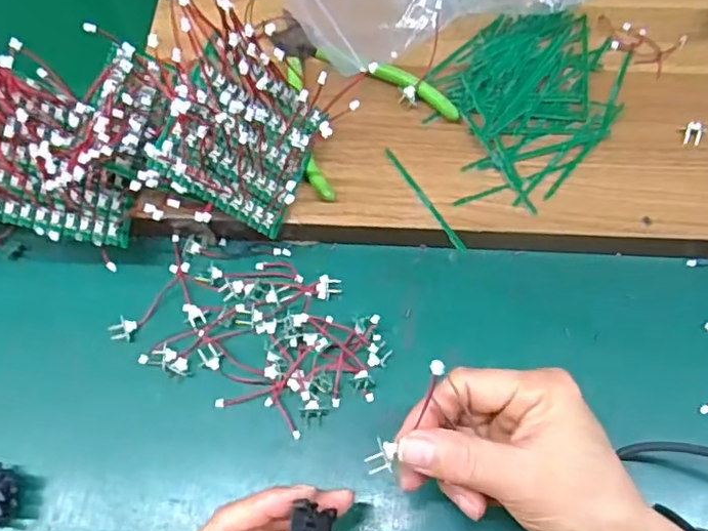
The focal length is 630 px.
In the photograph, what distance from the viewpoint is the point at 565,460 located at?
24.9 cm

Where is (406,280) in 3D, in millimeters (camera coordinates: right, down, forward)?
(35, 10, 403)

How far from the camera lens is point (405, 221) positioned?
1.283 feet

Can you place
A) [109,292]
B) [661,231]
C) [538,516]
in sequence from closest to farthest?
[538,516] < [661,231] < [109,292]

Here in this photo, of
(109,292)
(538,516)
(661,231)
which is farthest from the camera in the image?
(109,292)

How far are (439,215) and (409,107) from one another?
0.270 feet

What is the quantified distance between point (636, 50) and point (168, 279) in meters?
0.348

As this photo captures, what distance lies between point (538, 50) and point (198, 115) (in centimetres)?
22.8

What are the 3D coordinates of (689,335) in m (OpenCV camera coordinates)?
(0.208, 0.043, 0.370)

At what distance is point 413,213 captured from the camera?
390 mm

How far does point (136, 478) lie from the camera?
0.367 metres

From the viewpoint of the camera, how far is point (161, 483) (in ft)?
1.194

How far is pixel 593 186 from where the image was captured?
389 mm

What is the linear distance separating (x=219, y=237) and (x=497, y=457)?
0.246 m

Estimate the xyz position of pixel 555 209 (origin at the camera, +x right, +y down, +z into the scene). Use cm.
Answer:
(12.6, -3.4, 38.5)

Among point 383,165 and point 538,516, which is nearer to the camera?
point 538,516

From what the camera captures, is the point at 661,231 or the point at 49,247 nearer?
the point at 661,231

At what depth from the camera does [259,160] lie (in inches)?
14.94

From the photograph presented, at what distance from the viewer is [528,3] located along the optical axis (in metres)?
0.444

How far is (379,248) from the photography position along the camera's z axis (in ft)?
1.354

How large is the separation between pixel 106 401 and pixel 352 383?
0.488 ft

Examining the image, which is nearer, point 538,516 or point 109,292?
point 538,516

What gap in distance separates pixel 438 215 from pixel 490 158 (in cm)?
5.2
